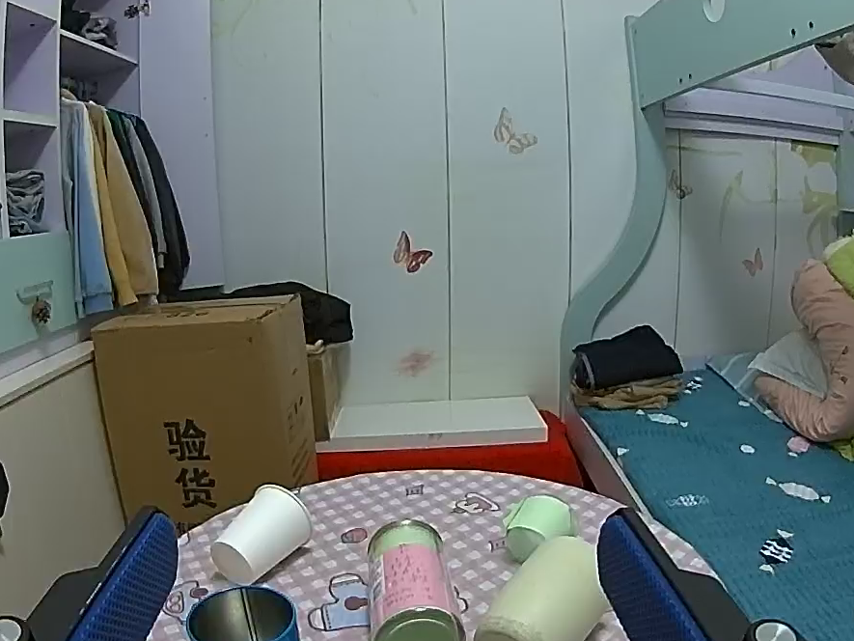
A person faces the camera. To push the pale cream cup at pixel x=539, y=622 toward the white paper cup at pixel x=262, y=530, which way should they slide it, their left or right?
right
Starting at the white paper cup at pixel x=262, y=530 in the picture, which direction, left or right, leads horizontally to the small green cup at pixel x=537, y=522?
right
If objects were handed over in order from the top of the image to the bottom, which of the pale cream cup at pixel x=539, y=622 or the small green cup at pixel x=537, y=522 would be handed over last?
the pale cream cup
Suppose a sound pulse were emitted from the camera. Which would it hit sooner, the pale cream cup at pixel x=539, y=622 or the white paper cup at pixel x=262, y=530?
the pale cream cup
